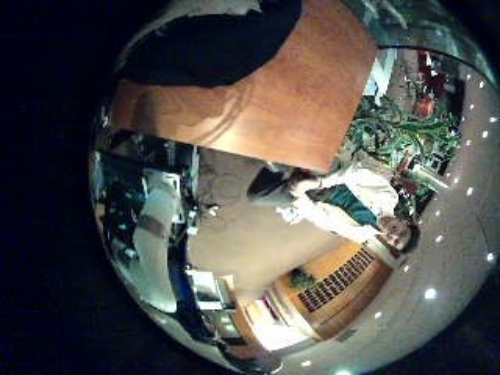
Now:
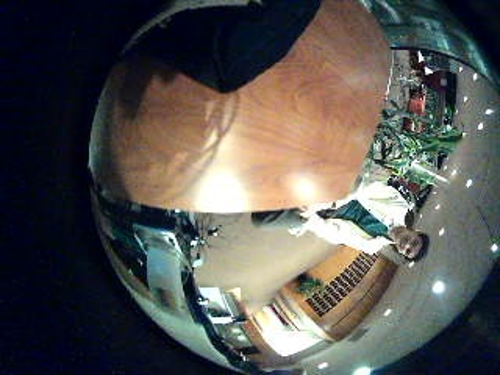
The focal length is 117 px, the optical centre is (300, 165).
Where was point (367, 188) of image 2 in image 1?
[355, 173]
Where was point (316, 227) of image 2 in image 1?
[306, 209]
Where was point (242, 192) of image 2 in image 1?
[237, 139]
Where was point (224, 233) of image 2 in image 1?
[223, 214]
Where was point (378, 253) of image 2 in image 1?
[374, 256]
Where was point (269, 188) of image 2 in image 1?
[255, 139]
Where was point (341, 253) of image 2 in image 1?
[337, 251]
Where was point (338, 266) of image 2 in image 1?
[333, 263]
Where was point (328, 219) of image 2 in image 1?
[318, 203]
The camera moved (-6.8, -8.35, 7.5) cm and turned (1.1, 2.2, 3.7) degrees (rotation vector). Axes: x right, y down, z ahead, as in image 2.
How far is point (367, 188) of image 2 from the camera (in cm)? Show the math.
In image 1: (355, 173)
Lens distortion: too large to triangulate
Estimated depth ≈ 61.1 cm
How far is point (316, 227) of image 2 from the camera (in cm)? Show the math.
In image 1: (306, 209)
Lens distortion: too large to triangulate
Estimated depth ≈ 59.9 cm
